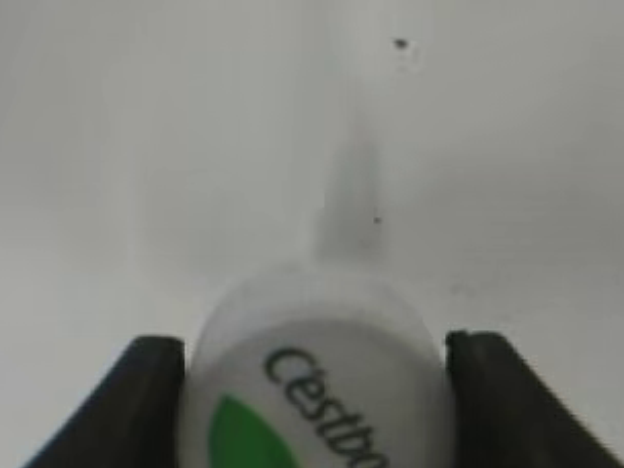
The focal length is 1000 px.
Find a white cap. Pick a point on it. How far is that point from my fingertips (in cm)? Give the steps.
Where the fingertips would meet: pixel (319, 414), depth ≈ 12.1 cm
White cap: pixel (317, 419), depth ≈ 10.3 cm
Forward = object depth - fingertip depth = 10.3 - 12.1 = -1.8 cm
Right of the fingertips ≈ 0.0 cm
Down from the fingertips ≈ -0.3 cm
Straight-line distance = √(forward² + right² + down²) = √((-1.8)² + 0.0² + (-0.3)²) = 1.8 cm
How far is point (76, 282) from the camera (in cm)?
12.9
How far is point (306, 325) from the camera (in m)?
0.102
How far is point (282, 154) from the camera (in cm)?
12.5
